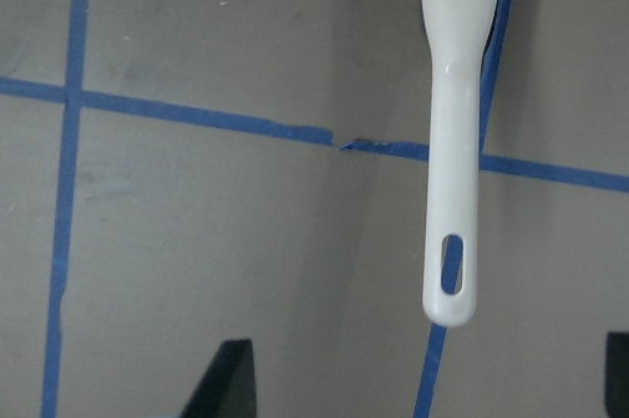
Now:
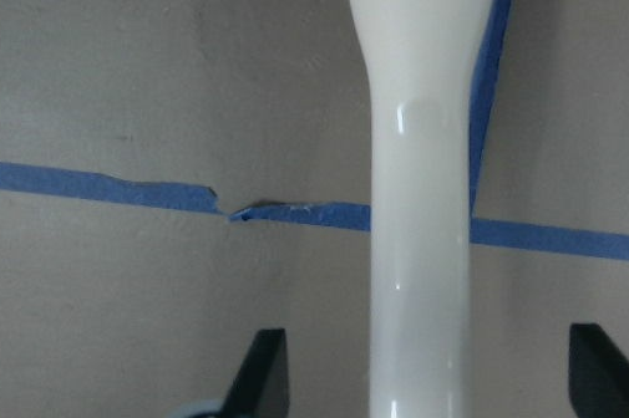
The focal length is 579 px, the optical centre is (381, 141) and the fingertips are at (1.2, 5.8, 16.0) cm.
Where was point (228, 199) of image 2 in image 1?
[339, 137]
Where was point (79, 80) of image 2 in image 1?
[264, 65]
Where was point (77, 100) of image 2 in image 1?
[262, 76]
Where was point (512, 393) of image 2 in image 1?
[505, 272]
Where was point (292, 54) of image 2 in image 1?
[382, 52]
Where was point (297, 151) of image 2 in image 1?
[381, 109]
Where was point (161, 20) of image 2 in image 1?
[312, 32]
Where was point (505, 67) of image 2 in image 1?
[502, 63]
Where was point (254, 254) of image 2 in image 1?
[352, 171]
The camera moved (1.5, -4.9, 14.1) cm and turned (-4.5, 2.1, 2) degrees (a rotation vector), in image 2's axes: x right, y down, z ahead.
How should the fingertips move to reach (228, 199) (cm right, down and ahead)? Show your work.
In image 1: (339, 137)
Lens distortion: small
With the camera's turn undone = (339, 137) rotated by (4.5, -2.1, -2) degrees = (316, 93)
Disparity in y = 93 - 199 = -106 px
Pixels from centre = 93 - 141 = -48 px
Depth = (focal length · move down - pixels from centre · move ahead) / disparity = (579 · (-4.9) - (-48) · 14.1) / (-106) = (-2837.1 - (-676.8)) / (-106) = -2160.3 / (-106) = 20.4 cm
Right of the camera = (x - centre x) · depth / focal length = (228 - 381) · 20.4 / 579 = -5.4 cm
Down from the camera = (y - centre y) · depth / focal length = (199 - 141) · 20.4 / 579 = 2.0 cm
From the fingertips = (right, down, depth) - fingertips = (-5.4, 2.0, 20.4) - (1.2, 5.8, 16.0) = (-6.6, -3.8, 4.4) cm
Between the fingers? no
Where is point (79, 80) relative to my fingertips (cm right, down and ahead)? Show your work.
In image 1: (264, 65)
Lens distortion: small
With the camera's turn undone = (264, 65) rotated by (4.5, -2.1, -2) degrees = (237, 22)
Disparity in x = 237 - 79 = 158 px
Pixels from centre = 237 - 381 = -144 px
Depth = (focal length · move right - pixels from centre · move ahead) / disparity = (579 · 1.5 - (-144) · 14.1) / 158 = (868.5 - (-2030.4)) / 158 = 2898.9 / 158 = 18.3 cm
Right of the camera = (x - centre x) · depth / focal length = (79 - 381) · 18.3 / 579 = -9.5 cm
Down from the camera = (y - centre y) · depth / focal length = (80 - 141) · 18.3 / 579 = -1.9 cm
From the fingertips = (right, down, depth) - fingertips = (-9.5, -1.9, 18.3) - (1.2, 5.8, 16.0) = (-10.7, -7.7, 2.3) cm
Between the fingers? no
